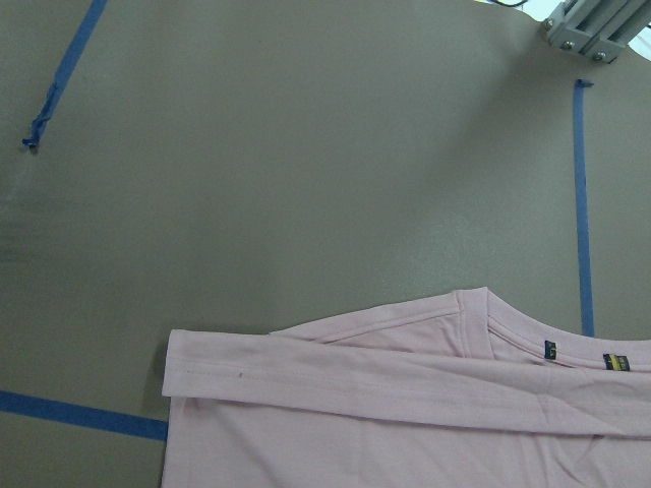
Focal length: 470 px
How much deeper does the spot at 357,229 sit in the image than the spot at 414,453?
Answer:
47 millimetres
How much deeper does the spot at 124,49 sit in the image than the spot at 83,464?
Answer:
95 millimetres
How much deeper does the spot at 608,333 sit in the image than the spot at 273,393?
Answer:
63 millimetres
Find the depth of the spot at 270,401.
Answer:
276 millimetres
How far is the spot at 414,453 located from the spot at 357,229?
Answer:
147 millimetres
